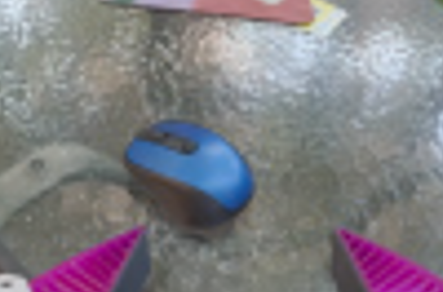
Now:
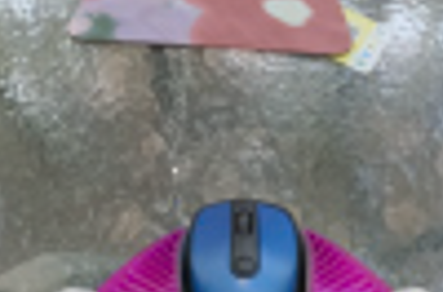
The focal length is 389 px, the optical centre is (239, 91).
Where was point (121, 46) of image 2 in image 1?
[139, 10]
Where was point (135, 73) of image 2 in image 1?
[150, 26]
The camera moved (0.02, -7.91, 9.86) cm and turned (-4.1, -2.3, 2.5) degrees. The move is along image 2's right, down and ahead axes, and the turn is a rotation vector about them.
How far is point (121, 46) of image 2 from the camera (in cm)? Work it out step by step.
Same point in image 1: (139, 10)
Lens distortion: too large to triangulate
Depth by eye ≈ 31.7 cm
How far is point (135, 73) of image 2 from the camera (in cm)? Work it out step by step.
Same point in image 1: (150, 26)
Lens distortion: small
With the camera's turn undone = (150, 26) rotated by (4.1, 2.3, -2.5) degrees = (162, 1)
Shift in y = 1 − 73 = -72 px
Pixels from centre = 1 − 91 = -90 px
Depth = (focal length × move down − pixels from centre × move ahead) ÷ shift = (389 × (-7.91) − (-90) × 9.86) ÷ (-72) = (-3076.99 − (-887.4)) ÷ (-72) = -2189.59 ÷ (-72) = 30.4 cm
